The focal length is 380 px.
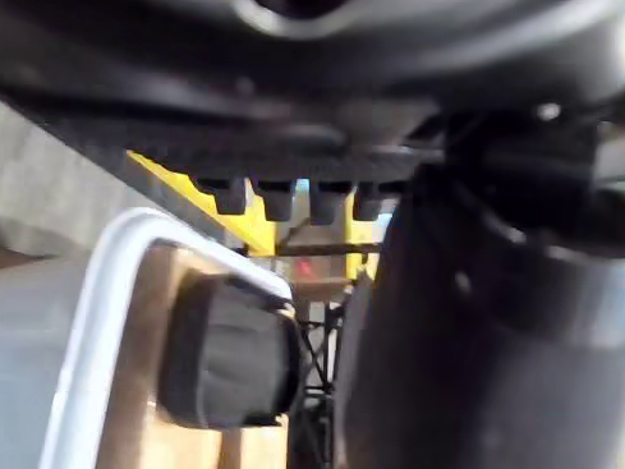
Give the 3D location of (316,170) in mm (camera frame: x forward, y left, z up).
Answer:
(75, -1, 12)

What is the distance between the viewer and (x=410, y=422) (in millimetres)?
56

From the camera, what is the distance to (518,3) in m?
0.042

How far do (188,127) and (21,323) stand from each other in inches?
16.78

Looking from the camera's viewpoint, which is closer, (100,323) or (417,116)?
(417,116)

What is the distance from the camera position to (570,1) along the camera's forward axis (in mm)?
41

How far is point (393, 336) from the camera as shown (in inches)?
2.36

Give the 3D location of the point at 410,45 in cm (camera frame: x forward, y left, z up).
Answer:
(4.6, -1.2, 2.2)

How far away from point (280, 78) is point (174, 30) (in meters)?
0.014

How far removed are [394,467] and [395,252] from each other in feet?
0.110

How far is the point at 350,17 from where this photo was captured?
45 millimetres

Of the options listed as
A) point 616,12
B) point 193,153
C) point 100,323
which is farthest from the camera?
point 100,323

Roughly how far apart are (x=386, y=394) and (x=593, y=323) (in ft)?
0.099

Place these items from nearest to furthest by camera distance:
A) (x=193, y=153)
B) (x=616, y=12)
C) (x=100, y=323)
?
1. (x=616, y=12)
2. (x=193, y=153)
3. (x=100, y=323)

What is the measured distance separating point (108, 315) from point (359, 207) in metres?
0.284

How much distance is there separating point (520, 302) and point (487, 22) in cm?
3.3

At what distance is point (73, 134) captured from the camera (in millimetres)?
60

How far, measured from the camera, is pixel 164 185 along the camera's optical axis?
1221mm

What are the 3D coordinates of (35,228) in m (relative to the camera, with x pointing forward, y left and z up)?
(0.805, 0.589, 0.013)

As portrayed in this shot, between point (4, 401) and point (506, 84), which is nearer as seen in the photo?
point (506, 84)

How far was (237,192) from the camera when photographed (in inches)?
4.14

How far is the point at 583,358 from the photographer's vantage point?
0.150 ft
